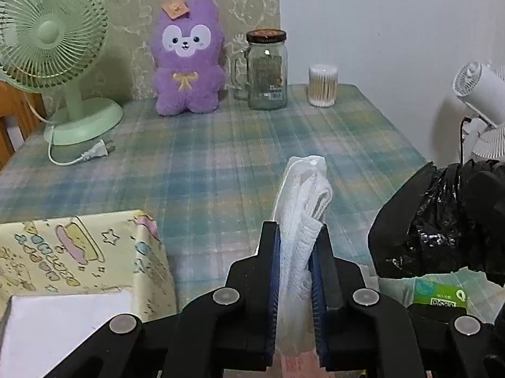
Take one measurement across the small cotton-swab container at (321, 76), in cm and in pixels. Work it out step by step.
Actual span ≈ 8.0 cm
Opposite edges: (321, 106), (324, 64)
Span in pixels = √((324 − 321)² + (106 − 64)²) = 42 px
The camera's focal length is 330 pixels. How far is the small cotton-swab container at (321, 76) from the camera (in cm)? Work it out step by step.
Depth = focal length × actual span ÷ span in pixels = 330 × 8.0 ÷ 42 = 62.9 cm
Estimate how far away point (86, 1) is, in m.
0.40
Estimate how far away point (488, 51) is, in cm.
78.5
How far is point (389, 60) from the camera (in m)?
0.75
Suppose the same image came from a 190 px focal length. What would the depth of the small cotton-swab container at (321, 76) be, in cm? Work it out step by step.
Depth = focal length × actual span ÷ span in pixels = 190 × 8.0 ÷ 42 = 36.2 cm
